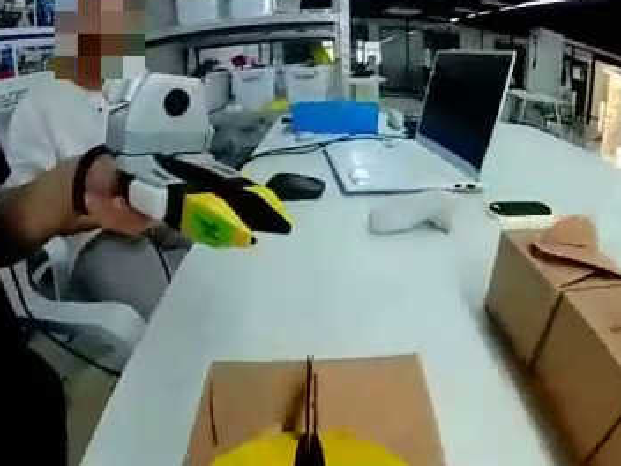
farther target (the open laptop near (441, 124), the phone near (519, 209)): The open laptop
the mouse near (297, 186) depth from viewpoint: 60cm
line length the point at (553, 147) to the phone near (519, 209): 76cm
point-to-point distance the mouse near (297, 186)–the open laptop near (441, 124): 39cm
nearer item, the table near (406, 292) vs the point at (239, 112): The table near (406, 292)
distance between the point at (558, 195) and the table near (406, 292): 49cm
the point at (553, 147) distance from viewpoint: 105cm
